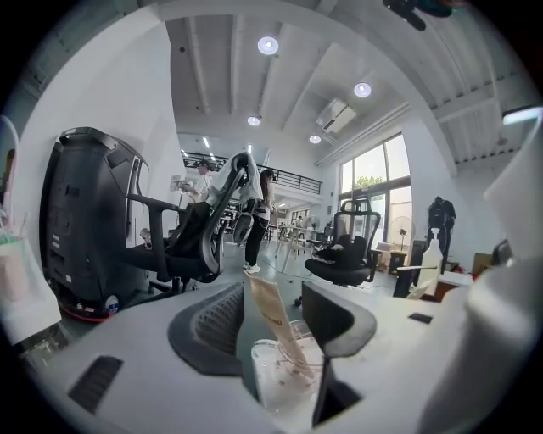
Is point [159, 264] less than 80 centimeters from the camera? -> Yes.
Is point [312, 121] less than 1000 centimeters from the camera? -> Yes.
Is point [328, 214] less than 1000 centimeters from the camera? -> Yes.
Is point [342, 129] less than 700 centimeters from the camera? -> Yes.
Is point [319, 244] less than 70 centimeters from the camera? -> No.
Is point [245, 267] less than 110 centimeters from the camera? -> No.
